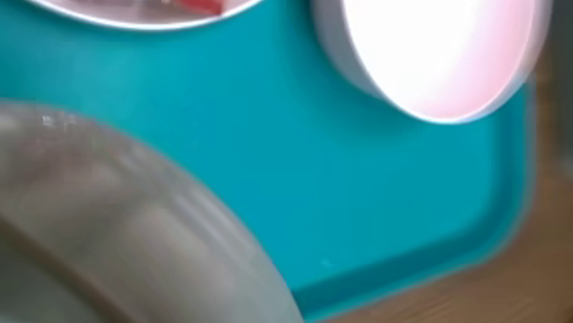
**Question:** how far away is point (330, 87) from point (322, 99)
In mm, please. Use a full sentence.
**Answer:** A straight line from point (322, 99) to point (330, 87) would be 8 mm long.

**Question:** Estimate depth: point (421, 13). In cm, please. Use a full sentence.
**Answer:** The distance from the camera to point (421, 13) is 29.3 cm.

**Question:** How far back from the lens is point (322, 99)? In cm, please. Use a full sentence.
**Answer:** The estimated depth of point (322, 99) from the camera is 28.6 cm.

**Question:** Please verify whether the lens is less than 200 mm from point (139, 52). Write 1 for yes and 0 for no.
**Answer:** 0

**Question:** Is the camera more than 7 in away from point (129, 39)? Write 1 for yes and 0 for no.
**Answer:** 1

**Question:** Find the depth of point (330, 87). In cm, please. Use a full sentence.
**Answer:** The distance from the camera to point (330, 87) is 28.7 cm.

